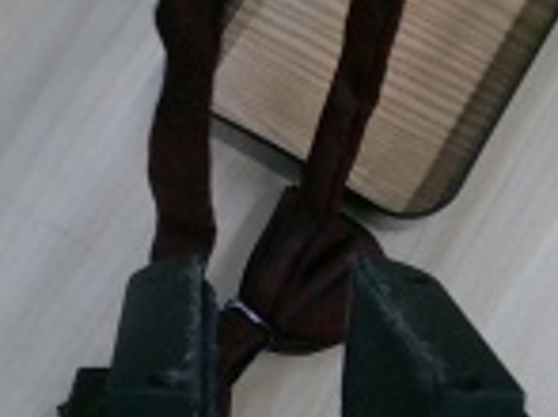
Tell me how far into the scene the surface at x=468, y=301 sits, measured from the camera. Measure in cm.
Maybe 29.0 centimeters.

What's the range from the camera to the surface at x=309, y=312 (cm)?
Somewhere near 27.8 centimeters.

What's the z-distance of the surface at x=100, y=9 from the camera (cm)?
It's roughly 30.4 centimeters from the lens.

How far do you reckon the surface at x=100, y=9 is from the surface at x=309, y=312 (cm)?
13.4 centimeters

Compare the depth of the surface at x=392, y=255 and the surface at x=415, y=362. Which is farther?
The surface at x=392, y=255 is further.

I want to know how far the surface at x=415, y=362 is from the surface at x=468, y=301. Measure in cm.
It comes to 21.5 centimeters.

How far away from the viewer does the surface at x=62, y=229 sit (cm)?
Its depth is about 28.9 centimeters.

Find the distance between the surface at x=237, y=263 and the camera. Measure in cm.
That's 28.9 centimeters.

